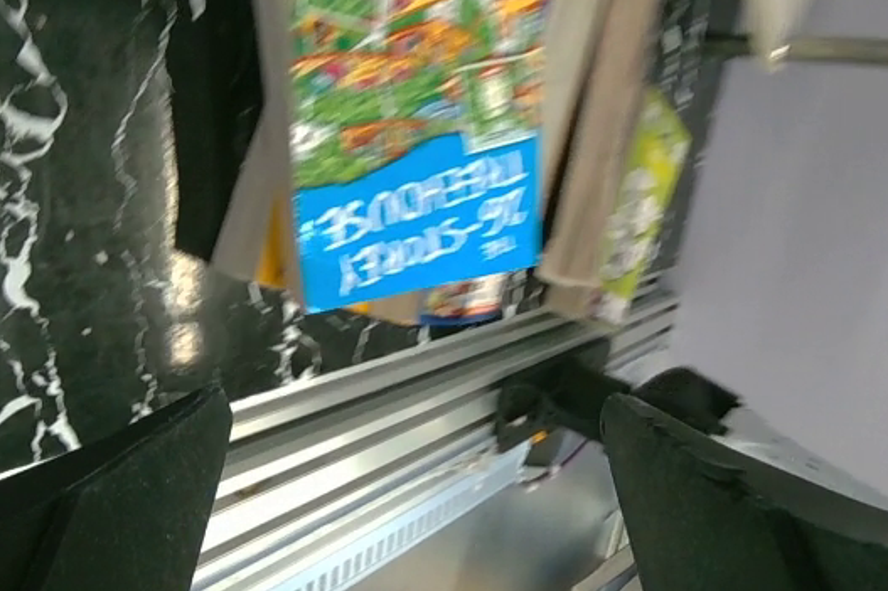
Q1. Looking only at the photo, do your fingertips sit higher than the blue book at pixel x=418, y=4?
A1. no

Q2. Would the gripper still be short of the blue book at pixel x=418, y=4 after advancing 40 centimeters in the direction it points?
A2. no

